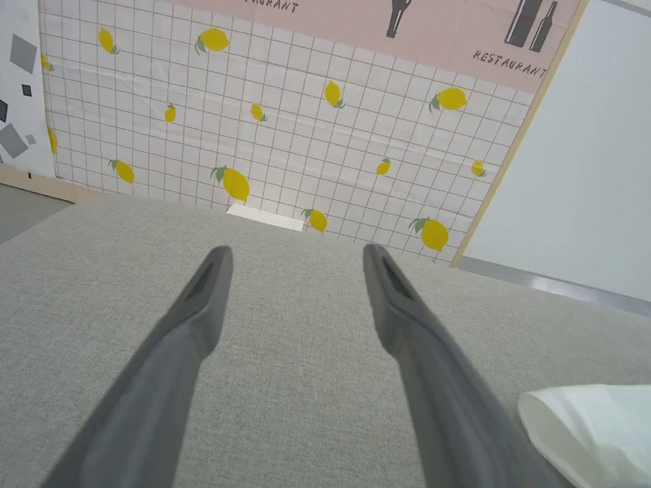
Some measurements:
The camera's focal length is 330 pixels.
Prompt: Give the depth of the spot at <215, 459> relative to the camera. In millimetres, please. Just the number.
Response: 184

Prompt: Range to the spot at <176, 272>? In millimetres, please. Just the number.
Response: 307

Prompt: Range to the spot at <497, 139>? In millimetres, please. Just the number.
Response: 852

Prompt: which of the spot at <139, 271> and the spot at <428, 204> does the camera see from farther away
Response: spot at <428, 204>

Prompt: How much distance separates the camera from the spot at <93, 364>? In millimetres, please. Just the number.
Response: 208

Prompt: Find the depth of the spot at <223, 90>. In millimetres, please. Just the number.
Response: 799

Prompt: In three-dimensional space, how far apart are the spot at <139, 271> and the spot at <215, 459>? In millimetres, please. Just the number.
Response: 186

